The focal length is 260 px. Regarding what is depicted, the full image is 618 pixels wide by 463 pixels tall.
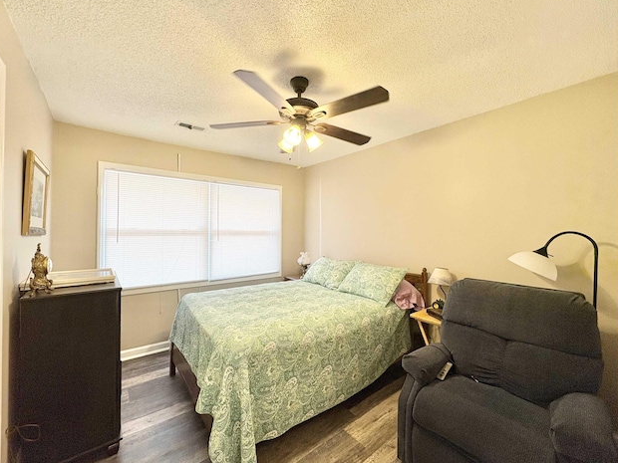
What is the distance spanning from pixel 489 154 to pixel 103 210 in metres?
4.12

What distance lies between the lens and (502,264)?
2.40 metres

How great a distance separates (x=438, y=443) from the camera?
58.4 inches

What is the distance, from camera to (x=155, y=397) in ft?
7.60

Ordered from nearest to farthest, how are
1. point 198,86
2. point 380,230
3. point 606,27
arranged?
point 606,27
point 198,86
point 380,230

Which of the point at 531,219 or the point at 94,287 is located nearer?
the point at 94,287

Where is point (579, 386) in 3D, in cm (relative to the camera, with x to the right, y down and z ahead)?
(150, 86, 146)

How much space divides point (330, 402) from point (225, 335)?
99cm

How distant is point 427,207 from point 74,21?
3157mm

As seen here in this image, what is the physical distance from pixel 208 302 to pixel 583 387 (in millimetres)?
2676

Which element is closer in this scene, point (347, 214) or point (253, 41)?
point (253, 41)

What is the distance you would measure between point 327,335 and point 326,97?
1.95 meters

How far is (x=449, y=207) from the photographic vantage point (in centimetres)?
277

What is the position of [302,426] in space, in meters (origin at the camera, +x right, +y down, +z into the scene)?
(-0.05, 1.50, 2.00)

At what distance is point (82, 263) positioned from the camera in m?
2.86

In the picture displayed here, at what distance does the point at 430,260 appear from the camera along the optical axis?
9.59ft

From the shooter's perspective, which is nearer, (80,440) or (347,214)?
(80,440)

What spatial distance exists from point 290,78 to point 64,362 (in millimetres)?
2359

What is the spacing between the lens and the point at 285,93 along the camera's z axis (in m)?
2.14

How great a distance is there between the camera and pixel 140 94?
2.16 m

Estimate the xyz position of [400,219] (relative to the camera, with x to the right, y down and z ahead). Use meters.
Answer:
(1.12, -0.15, 3.20)

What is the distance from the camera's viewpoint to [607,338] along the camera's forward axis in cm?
190

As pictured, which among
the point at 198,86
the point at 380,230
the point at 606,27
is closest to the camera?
the point at 606,27
